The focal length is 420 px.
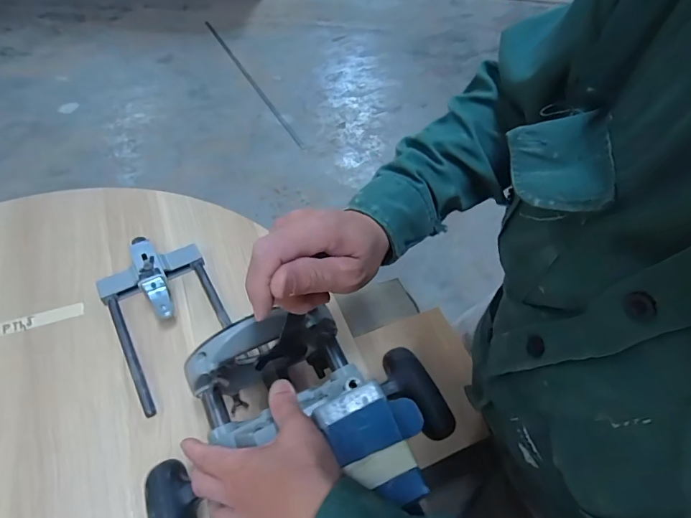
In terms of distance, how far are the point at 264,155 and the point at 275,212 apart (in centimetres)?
37.6

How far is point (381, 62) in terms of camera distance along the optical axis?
2.544m

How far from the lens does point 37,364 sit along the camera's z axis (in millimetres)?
509

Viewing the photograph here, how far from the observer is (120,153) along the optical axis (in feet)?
6.539

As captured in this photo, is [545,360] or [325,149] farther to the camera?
[325,149]

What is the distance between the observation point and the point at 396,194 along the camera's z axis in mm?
331

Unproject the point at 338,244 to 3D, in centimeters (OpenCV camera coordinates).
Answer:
(-0.4, -1.0, 27.2)

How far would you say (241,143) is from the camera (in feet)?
6.645

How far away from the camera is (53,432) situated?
1.528 ft

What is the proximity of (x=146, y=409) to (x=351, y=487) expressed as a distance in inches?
11.60

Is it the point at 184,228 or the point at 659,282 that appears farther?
the point at 184,228

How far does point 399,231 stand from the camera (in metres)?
0.330

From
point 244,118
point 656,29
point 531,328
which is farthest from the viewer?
point 244,118

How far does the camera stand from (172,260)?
571mm

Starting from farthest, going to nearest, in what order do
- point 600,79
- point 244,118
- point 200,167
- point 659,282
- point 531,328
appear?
point 244,118
point 200,167
point 531,328
point 600,79
point 659,282

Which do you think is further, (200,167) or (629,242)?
(200,167)

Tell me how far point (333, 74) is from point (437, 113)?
0.654m

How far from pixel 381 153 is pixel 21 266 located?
65.77 inches

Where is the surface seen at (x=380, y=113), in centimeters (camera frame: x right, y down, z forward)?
(18.5, -77.1, 220.5)

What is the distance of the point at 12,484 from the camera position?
17.08 inches

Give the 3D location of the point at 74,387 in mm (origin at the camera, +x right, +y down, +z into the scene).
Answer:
(-325, 154, 499)

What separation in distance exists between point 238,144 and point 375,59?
1103mm

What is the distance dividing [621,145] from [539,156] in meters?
0.046
